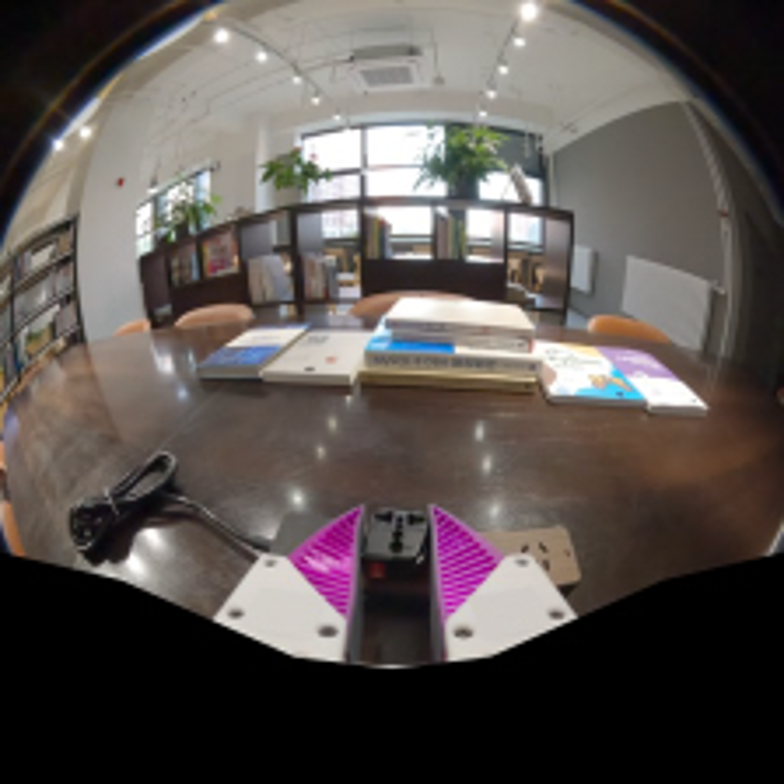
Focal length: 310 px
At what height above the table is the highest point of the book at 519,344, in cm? approximately 6.7 cm
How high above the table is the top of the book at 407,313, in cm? approximately 9.1 cm
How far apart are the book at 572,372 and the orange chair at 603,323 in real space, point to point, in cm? approximately 52.1 cm
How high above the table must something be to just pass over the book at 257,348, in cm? approximately 2.9 cm
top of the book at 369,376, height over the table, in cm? approximately 1.8 cm
